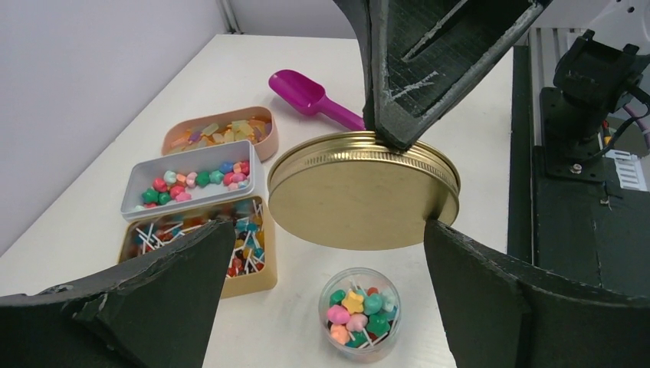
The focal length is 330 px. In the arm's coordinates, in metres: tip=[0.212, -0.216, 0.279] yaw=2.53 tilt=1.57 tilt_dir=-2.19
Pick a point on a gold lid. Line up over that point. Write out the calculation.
Gold lid: at (357, 192)
Where the gripper would land: (330, 229)
Offset right in the image ≈ 0.013 m
Offset up in the image ≈ -0.002 m
Image right, in the arm's axes = (cos(yaw), sin(yaw)) = (cos(2.53), sin(2.53)) = (-0.819, 0.574)
Image up, in the arm's axes = (-sin(yaw), cos(yaw)) = (-0.574, -0.819)
Move = offset right × image right + offset up × image up = 0.013 × (-0.819, 0.574) + (-0.002) × (-0.574, -0.819) = (-0.009, 0.009) m
Target = tip + move = (0.212, -0.216) + (-0.009, 0.009) = (0.203, -0.207) m
Length of the move = √((-0.009)² + 0.009²) = 0.013 m
Lined up before moving (within 0.02 m)? 0.013 < 0.02, so yes
